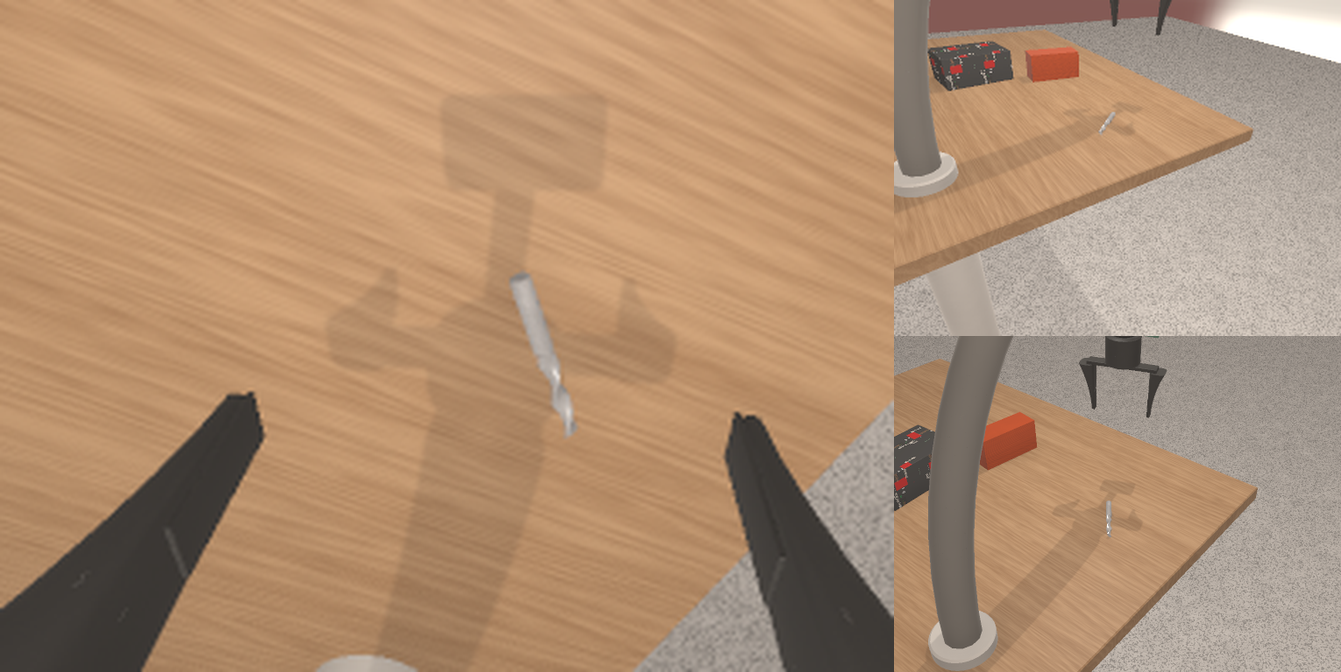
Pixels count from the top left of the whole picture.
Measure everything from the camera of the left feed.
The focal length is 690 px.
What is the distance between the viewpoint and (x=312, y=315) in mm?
333

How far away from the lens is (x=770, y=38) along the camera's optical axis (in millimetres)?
231

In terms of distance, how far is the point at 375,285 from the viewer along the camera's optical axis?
31.7cm

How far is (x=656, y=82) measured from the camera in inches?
9.71

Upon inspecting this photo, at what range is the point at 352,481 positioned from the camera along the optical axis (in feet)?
1.288

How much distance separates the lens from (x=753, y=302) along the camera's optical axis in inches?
11.41

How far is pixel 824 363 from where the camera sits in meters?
0.301

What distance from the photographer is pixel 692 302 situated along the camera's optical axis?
0.295 m

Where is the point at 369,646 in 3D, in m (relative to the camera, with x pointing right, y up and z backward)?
(-0.049, -0.211, -0.484)

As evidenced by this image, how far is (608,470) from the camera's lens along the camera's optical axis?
0.360m
